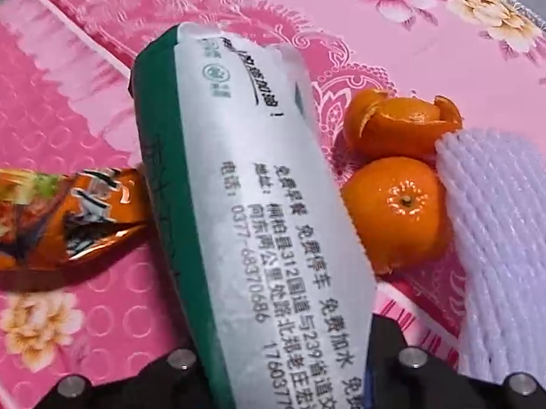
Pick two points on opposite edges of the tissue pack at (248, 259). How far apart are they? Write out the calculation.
Actual size ≈ 4.7 cm
Endpoints: (174, 280), (355, 230)
Size in the image = sqrt((355 - 174)^2 + (280 - 230)^2) = 188 px
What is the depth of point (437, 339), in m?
0.166
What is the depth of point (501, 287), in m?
0.123
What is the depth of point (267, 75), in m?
0.107
